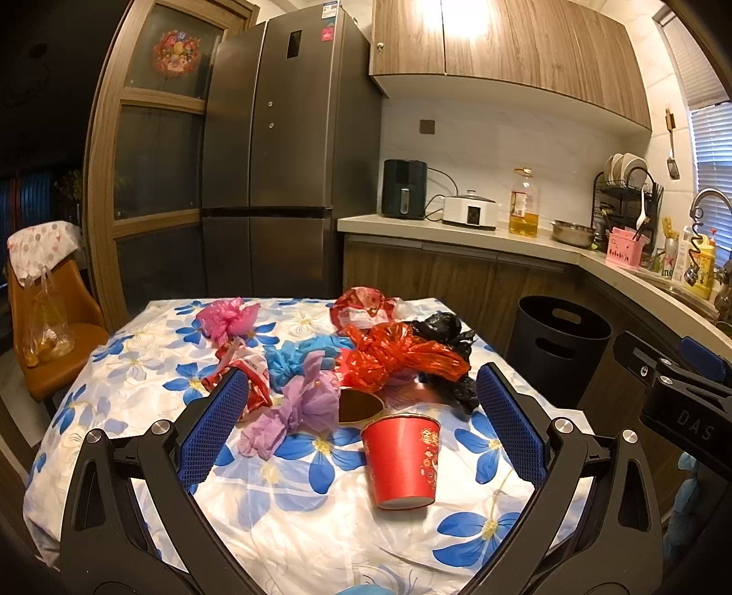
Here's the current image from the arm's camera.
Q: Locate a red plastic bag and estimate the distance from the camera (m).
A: (403, 355), 0.307 m
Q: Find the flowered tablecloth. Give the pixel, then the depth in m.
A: (293, 517), 0.176 m
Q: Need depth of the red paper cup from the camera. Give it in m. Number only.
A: 0.212
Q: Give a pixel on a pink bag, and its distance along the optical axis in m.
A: (227, 318), 0.414 m
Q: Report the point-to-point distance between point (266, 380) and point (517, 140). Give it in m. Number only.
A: 1.648
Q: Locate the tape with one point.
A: Tape not visible
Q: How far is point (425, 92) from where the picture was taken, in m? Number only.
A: 1.214
